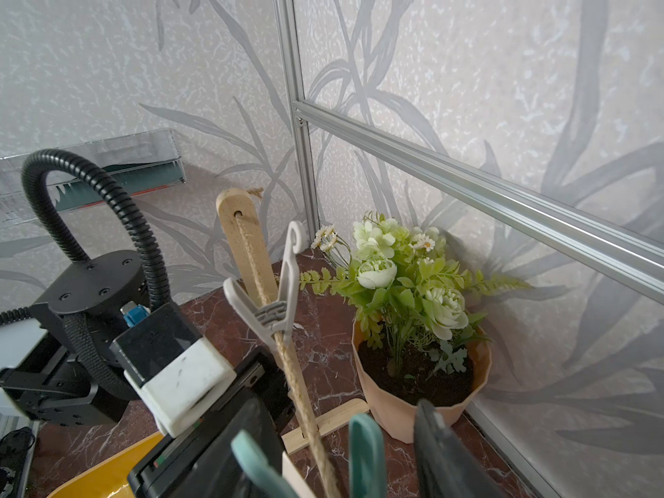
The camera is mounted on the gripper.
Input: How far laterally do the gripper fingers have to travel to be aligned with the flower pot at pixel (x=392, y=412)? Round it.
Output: 8 cm to the right
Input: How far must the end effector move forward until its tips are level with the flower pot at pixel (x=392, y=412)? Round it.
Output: 20 cm
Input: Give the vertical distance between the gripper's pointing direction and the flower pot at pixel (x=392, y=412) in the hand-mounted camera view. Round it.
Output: 28 cm down
